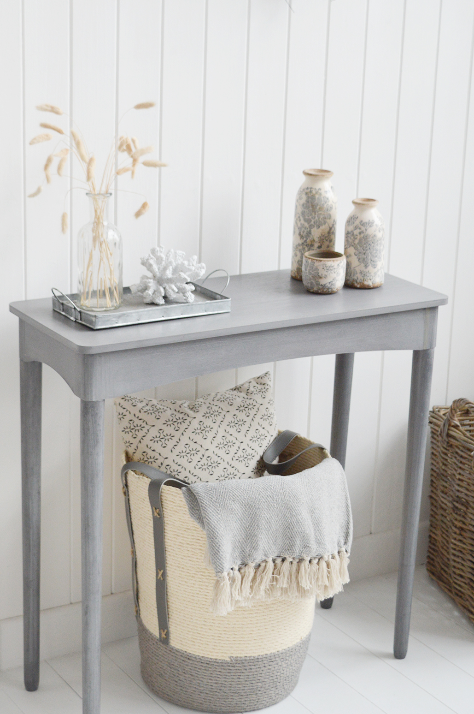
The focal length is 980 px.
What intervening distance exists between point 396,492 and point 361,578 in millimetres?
248

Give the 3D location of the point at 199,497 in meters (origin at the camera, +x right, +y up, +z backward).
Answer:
(-0.07, -0.26, -1.85)

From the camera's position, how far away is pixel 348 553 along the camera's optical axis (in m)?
1.99

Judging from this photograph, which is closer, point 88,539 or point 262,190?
point 88,539

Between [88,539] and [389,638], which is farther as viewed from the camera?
[389,638]

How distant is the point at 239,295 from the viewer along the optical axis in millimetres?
2018

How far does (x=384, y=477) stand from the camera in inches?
103

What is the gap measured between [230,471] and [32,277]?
22.4 inches

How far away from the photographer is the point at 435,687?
2192 millimetres

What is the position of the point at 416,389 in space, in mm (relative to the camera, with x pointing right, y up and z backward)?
(396, -72, -2167)

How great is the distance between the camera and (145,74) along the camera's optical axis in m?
2.01

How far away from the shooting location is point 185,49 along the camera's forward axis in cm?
204

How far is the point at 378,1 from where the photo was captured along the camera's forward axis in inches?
88.4

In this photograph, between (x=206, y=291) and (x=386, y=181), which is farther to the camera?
(x=386, y=181)

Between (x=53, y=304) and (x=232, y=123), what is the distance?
0.60m

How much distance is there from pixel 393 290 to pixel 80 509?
2.71 ft

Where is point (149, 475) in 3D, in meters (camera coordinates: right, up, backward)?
(-0.17, -0.23, -1.93)

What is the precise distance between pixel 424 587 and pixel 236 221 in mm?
1119

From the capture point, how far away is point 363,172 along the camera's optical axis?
2347mm

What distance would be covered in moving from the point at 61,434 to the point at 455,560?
3.48 ft

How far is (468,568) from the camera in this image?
2.44m
